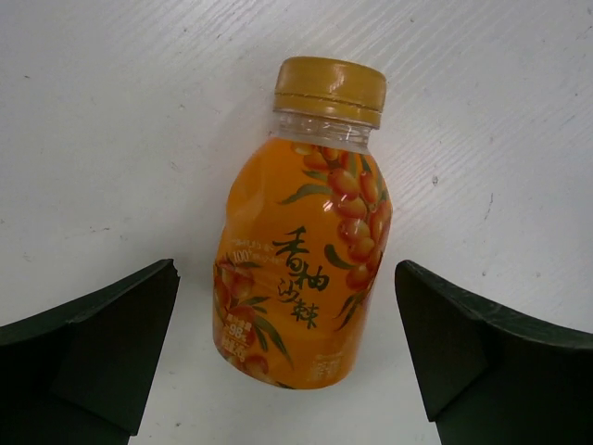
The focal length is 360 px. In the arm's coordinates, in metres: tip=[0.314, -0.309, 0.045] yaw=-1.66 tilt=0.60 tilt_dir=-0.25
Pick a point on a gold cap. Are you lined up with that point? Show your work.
Gold cap: pixel (331, 90)
Going straight down, the gripper lands at: (284, 267)
Error right in the image ≈ 0.016 m
Error up in the image ≈ 0.067 m
Image right, in the arm's axes = (cos(yaw), sin(yaw)) = (cos(-1.66), sin(-1.66)) = (-0.089, -0.996)
Image up, in the arm's axes = (-sin(yaw), cos(yaw)) = (0.996, -0.089)
Move = error right · image right + error up · image up = 0.016 · (-0.089, -0.996) + 0.067 · (0.996, -0.089) = (0.065, -0.022) m
New position = tip + move = (0.314, -0.309) + (0.065, -0.022) = (0.379, -0.331) m
Length of the move = √(0.065² + (-0.022)²) = 0.069 m
Lined up (within 0.02 m)? 0.069 ≥ 0.02, so no
